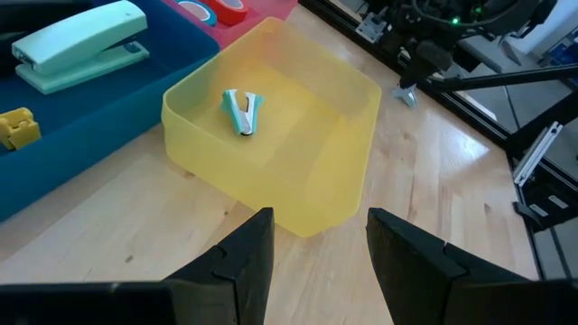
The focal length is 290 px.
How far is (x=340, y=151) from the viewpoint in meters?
0.391

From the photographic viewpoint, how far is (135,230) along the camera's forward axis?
0.226m

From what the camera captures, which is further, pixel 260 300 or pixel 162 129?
pixel 162 129

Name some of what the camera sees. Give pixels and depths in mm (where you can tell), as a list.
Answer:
- pale green stapler (79,43): 256 mm
- yellow tray (339,193)

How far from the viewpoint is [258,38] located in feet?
1.296

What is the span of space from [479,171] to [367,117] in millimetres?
316

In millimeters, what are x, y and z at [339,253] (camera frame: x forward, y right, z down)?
(295, 48, 88)

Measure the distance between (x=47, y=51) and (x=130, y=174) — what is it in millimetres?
122

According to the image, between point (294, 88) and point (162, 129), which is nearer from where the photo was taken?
point (162, 129)

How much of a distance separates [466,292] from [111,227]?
237 mm

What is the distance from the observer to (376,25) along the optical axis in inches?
26.31

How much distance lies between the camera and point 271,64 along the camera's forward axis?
0.437m

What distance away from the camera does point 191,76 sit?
0.852ft

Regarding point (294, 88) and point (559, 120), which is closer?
point (294, 88)

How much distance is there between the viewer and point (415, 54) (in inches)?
19.14

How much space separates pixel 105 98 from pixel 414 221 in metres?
0.378

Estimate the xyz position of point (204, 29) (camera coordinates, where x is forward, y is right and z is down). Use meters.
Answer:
(0.309, -0.092, -0.145)

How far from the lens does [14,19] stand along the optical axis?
0.241 metres
